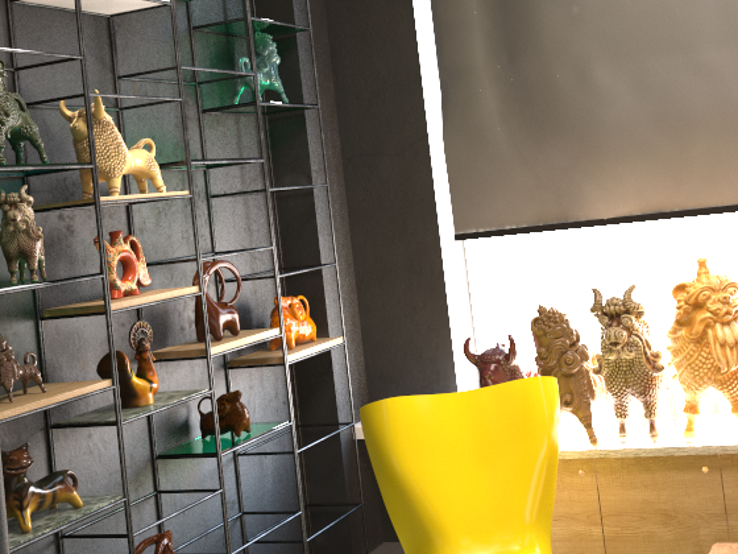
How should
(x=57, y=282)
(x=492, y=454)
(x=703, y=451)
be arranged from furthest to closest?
1. (x=703, y=451)
2. (x=492, y=454)
3. (x=57, y=282)

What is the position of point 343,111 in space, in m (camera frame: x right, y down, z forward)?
(-0.12, -0.75, 5.29)

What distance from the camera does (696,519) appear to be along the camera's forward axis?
4.18m

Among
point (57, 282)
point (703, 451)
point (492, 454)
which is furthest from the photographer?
point (703, 451)

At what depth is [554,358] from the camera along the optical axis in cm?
427

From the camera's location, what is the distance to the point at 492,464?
377 cm

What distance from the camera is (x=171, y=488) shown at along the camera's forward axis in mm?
4372

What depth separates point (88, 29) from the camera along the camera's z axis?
4088 millimetres

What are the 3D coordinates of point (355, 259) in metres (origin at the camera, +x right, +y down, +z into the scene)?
(-0.06, -0.08, 5.34)

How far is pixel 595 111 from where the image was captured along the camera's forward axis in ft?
15.6

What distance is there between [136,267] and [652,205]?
6.84ft

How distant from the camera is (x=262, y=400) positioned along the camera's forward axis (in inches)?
195

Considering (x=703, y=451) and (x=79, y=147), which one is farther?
(x=703, y=451)

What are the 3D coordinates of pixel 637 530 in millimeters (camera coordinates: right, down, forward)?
(969, 910, 4278)

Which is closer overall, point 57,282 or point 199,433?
point 57,282

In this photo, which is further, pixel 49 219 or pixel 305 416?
pixel 305 416

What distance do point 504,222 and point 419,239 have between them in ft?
1.33

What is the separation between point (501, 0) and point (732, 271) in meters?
1.52

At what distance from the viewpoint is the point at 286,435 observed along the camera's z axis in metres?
5.09

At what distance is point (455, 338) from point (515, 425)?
1457mm

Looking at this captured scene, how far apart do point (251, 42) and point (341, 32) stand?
84cm

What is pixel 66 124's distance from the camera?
13.0ft

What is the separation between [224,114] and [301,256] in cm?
72
